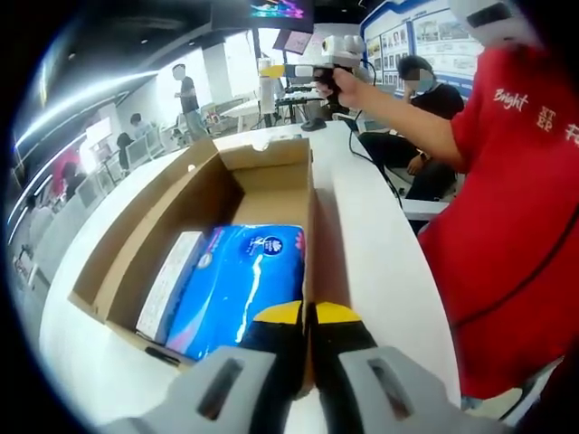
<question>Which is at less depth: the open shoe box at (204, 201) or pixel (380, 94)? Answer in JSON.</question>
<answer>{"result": "open shoe box at (204, 201)"}</answer>
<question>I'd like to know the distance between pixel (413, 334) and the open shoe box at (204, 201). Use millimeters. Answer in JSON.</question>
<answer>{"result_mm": 292}</answer>
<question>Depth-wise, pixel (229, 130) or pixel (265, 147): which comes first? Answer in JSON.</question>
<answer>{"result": "pixel (265, 147)"}</answer>
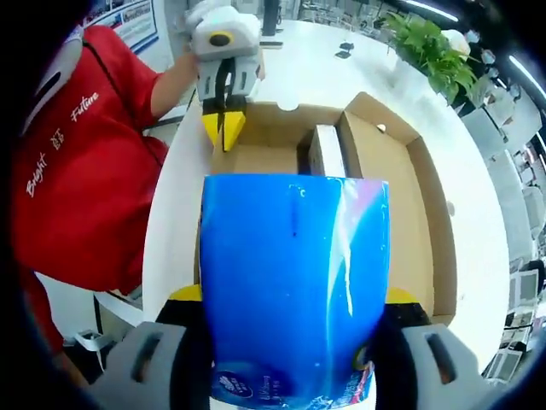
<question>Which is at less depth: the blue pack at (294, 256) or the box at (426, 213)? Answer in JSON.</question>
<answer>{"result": "blue pack"}</answer>
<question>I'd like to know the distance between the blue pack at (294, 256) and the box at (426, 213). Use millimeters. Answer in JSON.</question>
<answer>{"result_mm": 257}</answer>
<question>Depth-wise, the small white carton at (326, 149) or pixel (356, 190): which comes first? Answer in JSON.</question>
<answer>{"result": "pixel (356, 190)"}</answer>
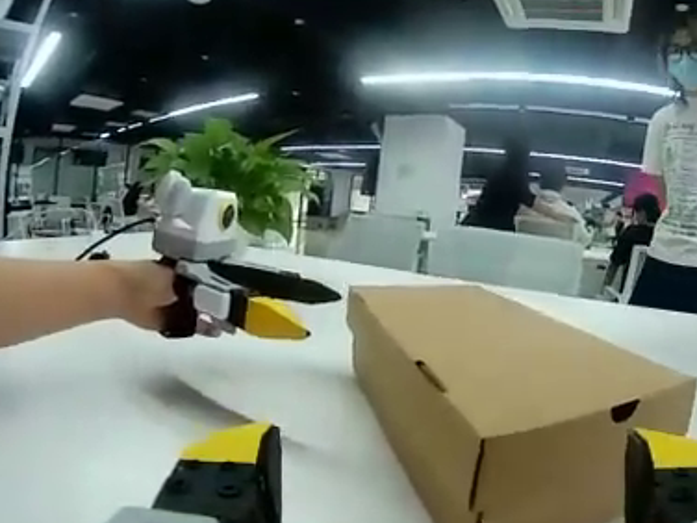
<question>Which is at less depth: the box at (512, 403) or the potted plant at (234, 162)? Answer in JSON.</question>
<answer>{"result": "box"}</answer>
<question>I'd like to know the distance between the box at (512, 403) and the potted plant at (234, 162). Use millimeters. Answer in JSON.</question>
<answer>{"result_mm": 652}</answer>
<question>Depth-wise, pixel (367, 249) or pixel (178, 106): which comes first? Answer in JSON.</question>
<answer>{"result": "pixel (367, 249)"}</answer>
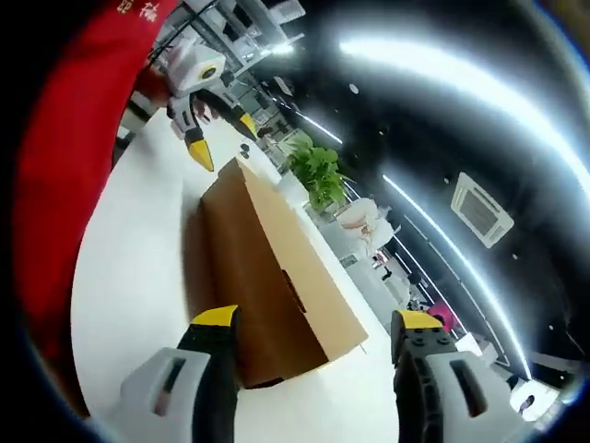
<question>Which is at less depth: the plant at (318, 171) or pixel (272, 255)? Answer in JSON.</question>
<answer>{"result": "pixel (272, 255)"}</answer>
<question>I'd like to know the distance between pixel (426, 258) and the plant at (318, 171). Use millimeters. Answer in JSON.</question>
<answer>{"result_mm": 4690}</answer>
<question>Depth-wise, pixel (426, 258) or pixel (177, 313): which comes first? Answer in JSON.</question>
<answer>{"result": "pixel (177, 313)"}</answer>
